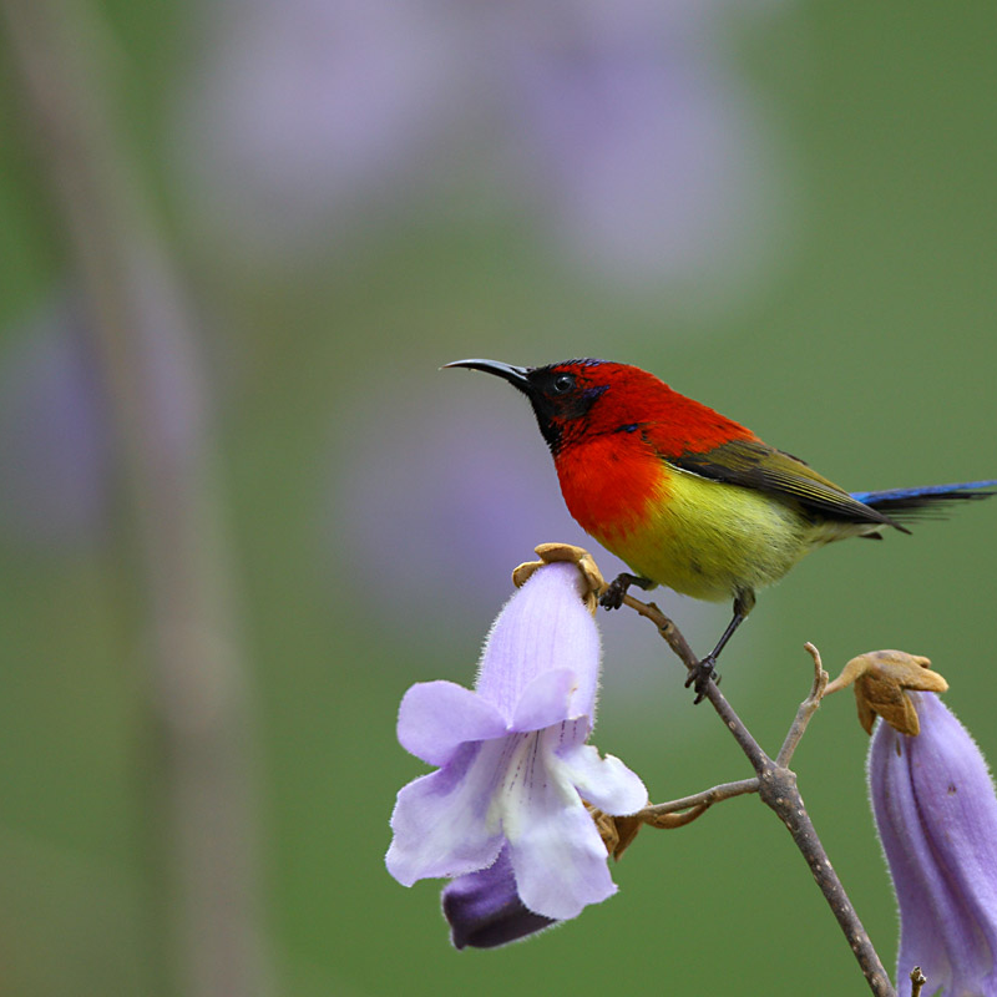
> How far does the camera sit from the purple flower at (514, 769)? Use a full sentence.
The purple flower at (514, 769) lies at roughly 16.2 in from the camera.
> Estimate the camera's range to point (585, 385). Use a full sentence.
The distance from the camera to point (585, 385) is 16.5 in.
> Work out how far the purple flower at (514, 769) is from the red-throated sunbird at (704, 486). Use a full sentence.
Measured point to point, the purple flower at (514, 769) and the red-throated sunbird at (704, 486) are 2.6 in apart.
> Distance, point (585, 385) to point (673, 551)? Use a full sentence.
The direct distance between point (585, 385) and point (673, 551) works out to 1.5 in.
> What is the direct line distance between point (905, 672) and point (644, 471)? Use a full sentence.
The distance separating point (905, 672) and point (644, 471) is roughly 2.8 in.
